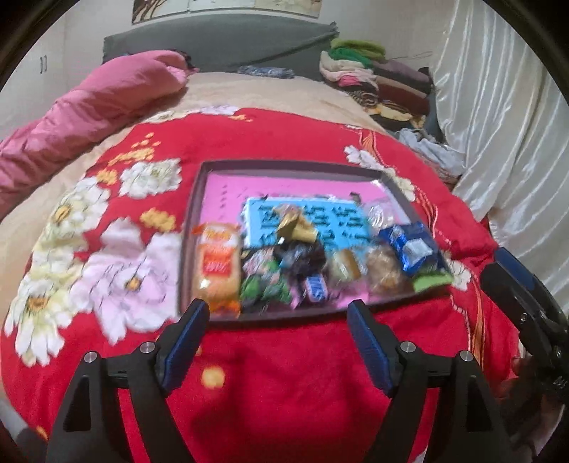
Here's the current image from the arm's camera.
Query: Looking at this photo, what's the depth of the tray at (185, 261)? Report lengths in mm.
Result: 190 mm, roughly.
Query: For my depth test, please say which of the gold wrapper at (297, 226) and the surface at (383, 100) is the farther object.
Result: My answer is the surface at (383, 100).
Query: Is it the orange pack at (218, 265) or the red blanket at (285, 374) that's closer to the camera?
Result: The red blanket, by the look of it.
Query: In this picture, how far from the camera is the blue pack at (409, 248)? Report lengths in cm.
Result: Close to 19 cm.
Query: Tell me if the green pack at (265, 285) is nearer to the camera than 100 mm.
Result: No
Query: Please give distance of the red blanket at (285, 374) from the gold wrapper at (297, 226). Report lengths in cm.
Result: roughly 12 cm
